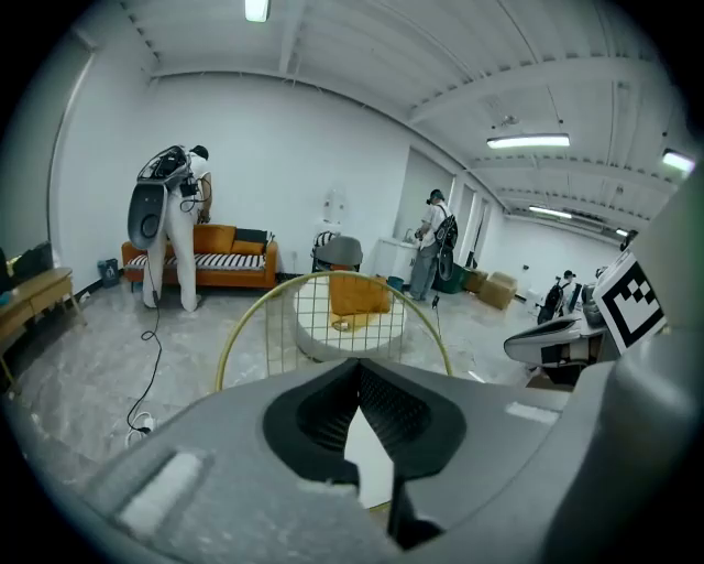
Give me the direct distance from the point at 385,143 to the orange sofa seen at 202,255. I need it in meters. 2.88m
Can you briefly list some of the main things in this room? People, sofa, wooden table, chair, cardboard boxes
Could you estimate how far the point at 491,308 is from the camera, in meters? 2.80m
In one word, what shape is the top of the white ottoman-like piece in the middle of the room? Round
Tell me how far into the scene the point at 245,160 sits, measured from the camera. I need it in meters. 1.55m
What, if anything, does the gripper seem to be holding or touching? A gold wire basket or rack
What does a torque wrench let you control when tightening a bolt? How tightly it is turned
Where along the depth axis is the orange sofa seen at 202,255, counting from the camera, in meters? 1.41m
